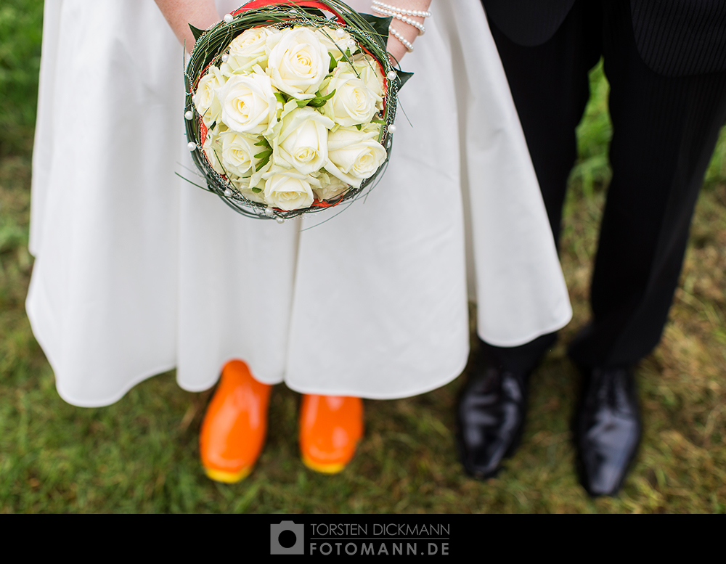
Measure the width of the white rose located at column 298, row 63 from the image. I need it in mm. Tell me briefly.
Around 62 mm, I'd say.
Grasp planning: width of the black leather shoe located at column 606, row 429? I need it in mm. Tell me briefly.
About 99 mm.
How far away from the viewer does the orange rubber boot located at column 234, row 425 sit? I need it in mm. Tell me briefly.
Around 1205 mm.
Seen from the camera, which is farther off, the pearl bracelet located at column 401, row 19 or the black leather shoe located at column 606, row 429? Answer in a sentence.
The black leather shoe lies farther out.
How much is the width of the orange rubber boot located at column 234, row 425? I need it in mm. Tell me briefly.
roughly 92 mm
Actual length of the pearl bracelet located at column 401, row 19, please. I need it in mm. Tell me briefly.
Approximately 58 mm.
